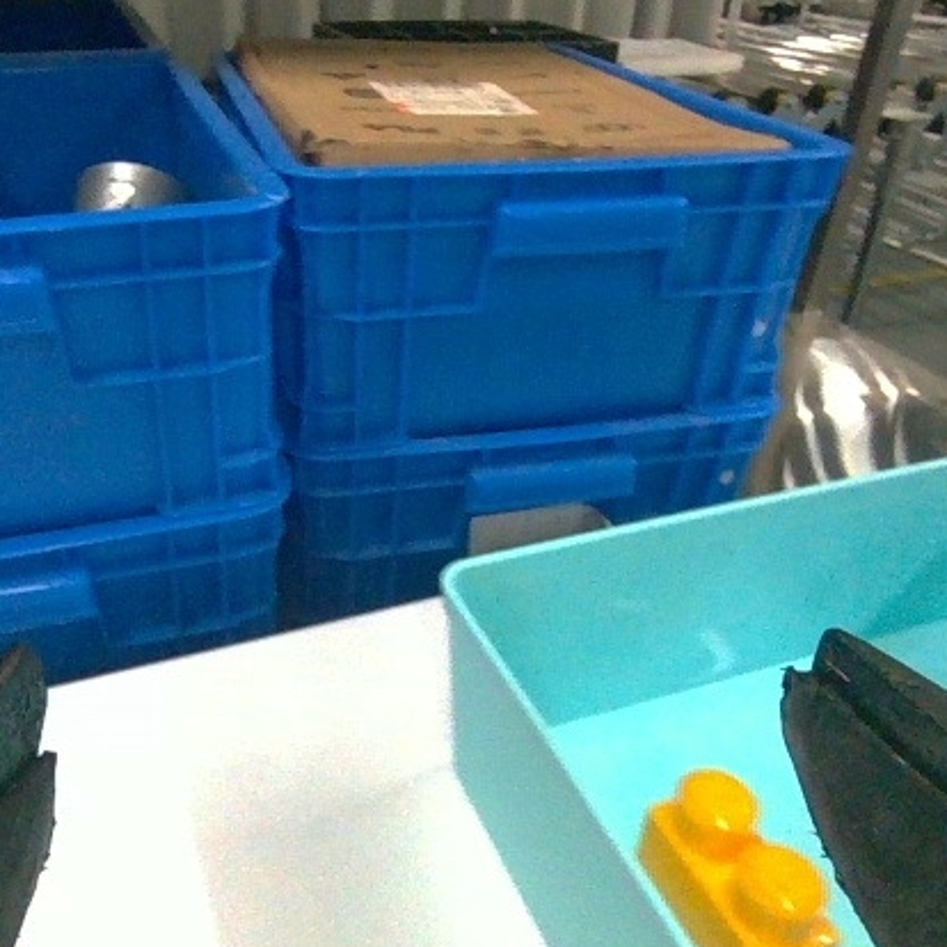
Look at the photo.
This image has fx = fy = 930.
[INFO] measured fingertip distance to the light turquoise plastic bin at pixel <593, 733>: 13.5 in.
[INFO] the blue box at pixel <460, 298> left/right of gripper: Right.
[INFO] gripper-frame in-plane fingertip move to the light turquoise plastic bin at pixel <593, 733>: 4.0 in right and 9.8 in down.
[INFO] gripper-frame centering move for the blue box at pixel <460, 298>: 2.1 in right and 4.5 in down.
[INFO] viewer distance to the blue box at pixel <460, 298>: 19.3 in.
